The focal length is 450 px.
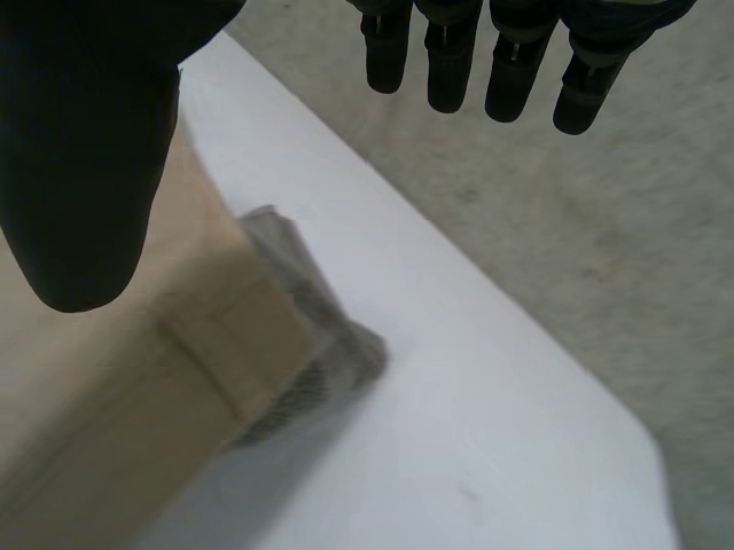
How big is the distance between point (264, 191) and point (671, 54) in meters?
0.498

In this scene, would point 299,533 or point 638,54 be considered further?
point 638,54

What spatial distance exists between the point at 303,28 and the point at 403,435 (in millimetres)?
649

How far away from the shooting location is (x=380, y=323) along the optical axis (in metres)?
0.440

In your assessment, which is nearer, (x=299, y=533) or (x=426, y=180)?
(x=299, y=533)

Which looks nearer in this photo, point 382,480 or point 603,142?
point 382,480

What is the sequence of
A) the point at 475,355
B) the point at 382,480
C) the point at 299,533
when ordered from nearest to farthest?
the point at 299,533, the point at 382,480, the point at 475,355

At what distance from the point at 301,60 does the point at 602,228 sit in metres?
0.532

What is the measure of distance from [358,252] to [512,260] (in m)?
0.284

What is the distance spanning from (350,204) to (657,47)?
410 mm

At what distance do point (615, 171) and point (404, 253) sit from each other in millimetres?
296

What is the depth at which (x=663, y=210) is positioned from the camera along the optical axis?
1.877ft

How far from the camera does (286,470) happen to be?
0.279 metres

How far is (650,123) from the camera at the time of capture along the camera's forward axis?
55.2 centimetres

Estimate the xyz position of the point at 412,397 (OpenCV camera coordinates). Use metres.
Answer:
(0.043, 0.109, 0.393)

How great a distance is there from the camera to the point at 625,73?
1.801ft

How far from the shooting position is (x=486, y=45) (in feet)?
2.000

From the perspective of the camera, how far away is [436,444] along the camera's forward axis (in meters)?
0.371

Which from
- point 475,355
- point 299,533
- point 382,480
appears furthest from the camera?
point 475,355

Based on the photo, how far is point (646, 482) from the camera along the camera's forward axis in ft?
1.766

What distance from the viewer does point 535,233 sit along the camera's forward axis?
652 millimetres

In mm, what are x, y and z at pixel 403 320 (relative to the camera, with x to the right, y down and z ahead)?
(41, 51, 468)

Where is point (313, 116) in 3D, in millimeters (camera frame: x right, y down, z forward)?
(-82, -257, 748)
